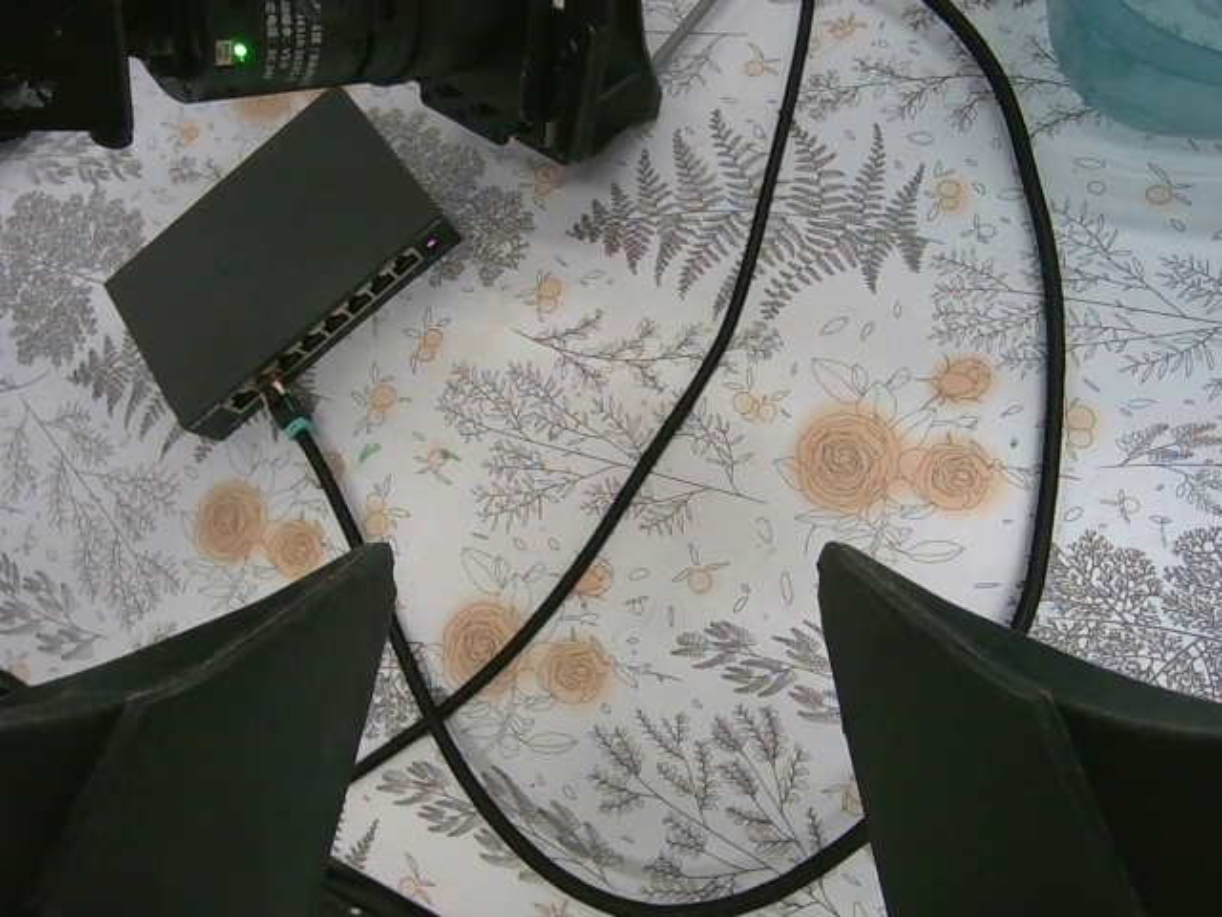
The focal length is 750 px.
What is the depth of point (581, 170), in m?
0.355
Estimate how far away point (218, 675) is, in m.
0.084
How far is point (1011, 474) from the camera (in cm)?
28.9
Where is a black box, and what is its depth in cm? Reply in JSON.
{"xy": [319, 228], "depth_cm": 35.2}
